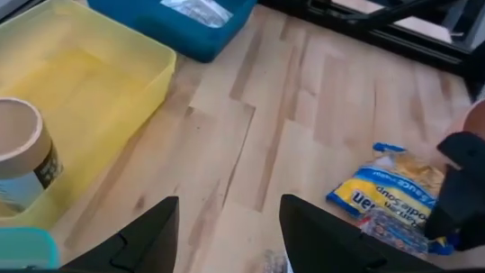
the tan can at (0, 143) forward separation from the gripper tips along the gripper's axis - 9 cm
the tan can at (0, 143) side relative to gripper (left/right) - Left
